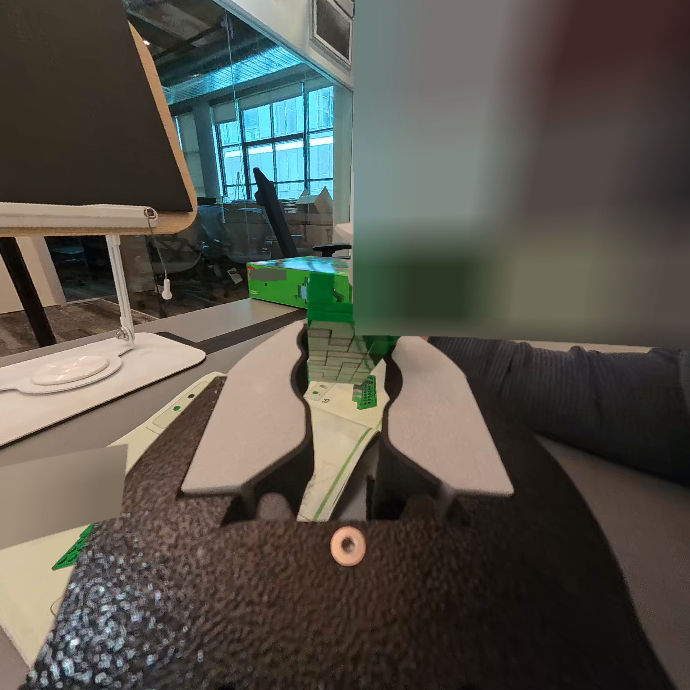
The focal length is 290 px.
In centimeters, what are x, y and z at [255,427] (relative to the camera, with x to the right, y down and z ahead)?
(-2.3, 2.2, 7.6)

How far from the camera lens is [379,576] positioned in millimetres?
46

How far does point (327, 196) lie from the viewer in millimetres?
4298

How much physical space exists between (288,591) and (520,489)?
0.166ft

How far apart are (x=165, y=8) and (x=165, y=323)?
4.790 metres

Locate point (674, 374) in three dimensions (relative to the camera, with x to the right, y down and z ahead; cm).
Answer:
(23.5, 2.1, 20.7)

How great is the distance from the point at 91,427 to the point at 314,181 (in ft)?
17.401

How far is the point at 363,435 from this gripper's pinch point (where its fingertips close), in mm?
106

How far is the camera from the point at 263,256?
360.6cm

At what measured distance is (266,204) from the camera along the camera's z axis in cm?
107.5

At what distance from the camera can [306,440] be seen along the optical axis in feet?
0.238

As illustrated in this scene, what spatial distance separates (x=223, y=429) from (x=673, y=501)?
284mm

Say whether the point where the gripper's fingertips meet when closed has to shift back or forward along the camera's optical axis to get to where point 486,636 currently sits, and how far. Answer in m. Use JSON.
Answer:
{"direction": "back", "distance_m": 0.104}

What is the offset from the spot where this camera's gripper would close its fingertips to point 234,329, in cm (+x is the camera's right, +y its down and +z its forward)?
(-17.7, -1.6, 32.0)

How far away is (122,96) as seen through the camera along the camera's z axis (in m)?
0.305

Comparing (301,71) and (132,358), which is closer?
(132,358)

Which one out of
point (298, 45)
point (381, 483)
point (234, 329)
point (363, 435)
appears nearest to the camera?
point (381, 483)

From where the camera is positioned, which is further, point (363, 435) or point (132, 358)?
point (132, 358)

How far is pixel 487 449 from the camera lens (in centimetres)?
7.1

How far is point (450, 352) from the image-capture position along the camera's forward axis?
28.0 centimetres

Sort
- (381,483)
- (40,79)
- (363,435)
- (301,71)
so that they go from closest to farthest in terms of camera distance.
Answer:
1. (381,483)
2. (363,435)
3. (40,79)
4. (301,71)

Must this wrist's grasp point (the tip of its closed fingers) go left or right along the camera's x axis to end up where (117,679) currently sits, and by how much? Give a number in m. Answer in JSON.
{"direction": "left", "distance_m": 0.029}

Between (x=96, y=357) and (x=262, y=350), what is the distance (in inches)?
13.36

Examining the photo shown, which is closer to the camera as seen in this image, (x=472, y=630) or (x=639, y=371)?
(x=472, y=630)

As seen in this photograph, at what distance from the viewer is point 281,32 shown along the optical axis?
2738 mm

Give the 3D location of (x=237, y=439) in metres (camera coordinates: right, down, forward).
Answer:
(-0.027, 0.024, 0.073)

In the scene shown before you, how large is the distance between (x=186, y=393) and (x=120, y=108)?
307 mm
